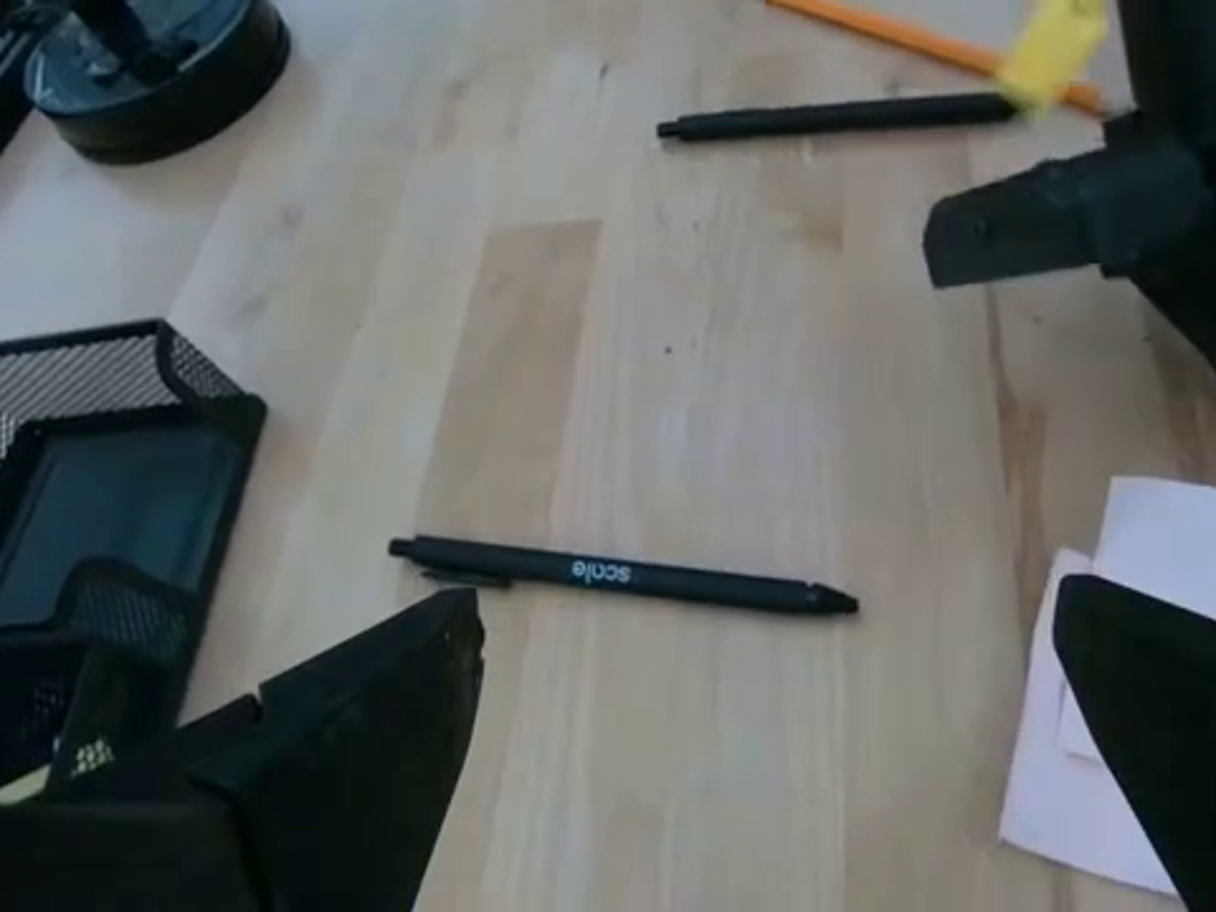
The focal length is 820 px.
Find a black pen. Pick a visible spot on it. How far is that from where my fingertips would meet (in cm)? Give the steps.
Where the fingertips would meet: pixel (766, 608), depth ≈ 11.0 cm
Black pen: pixel (462, 561), depth ≈ 25.5 cm
Ahead = object depth - fingertip depth = 25.5 - 11.0 = 14.5 cm
Right of the fingertips ≈ -8.1 cm
Down from the fingertips ≈ 1.1 cm
Total distance = sqrt(ahead^2 + right^2 + down^2) = sqrt(14.5^2 + (-8.1)^2 + 1.1^2) = 16.6 cm
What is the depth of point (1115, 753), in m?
0.094
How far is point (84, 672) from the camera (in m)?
0.227
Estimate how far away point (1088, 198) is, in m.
0.158
